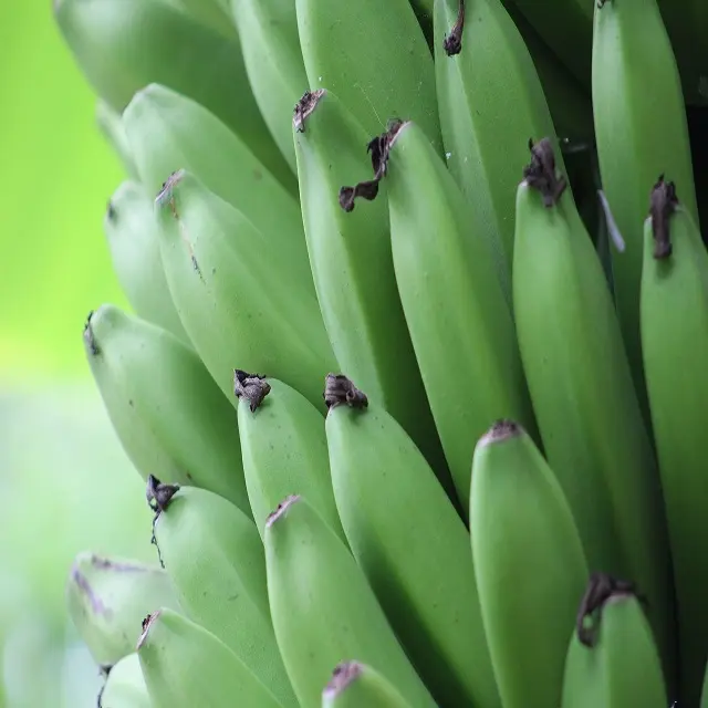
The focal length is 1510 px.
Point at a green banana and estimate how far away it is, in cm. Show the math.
Location: (589, 387)
Endpoints: (535, 144), (668, 670)
Size in pixels = sqrt((668 - 535)^2 + (670 - 144)^2) = 543 px
Real size ≈ 14.0 cm
Depth = focal length * real size / size in pixels = 1510 * 14.0 / 543 = 38.9 cm
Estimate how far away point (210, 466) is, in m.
0.482
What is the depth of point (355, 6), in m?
0.449
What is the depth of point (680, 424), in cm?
38.5
